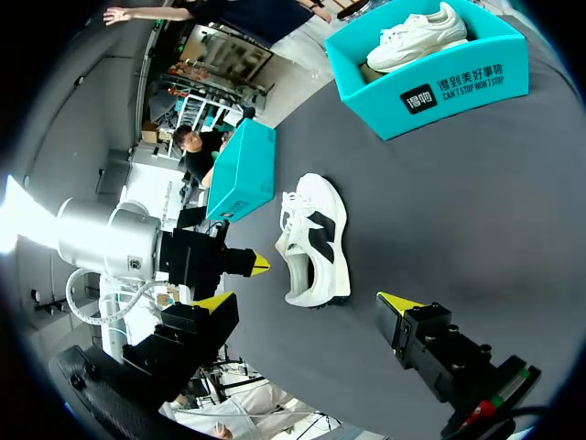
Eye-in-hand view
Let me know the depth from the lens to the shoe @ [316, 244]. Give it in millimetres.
344 millimetres, roughly.
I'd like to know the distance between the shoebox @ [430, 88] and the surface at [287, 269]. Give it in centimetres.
roughly 52.7 centimetres
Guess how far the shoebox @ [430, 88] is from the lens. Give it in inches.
I'd estimate 7.5 inches.
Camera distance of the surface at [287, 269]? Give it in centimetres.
It's roughly 52.2 centimetres from the lens.
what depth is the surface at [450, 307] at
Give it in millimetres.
The depth is 215 millimetres.
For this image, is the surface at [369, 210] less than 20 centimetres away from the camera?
no
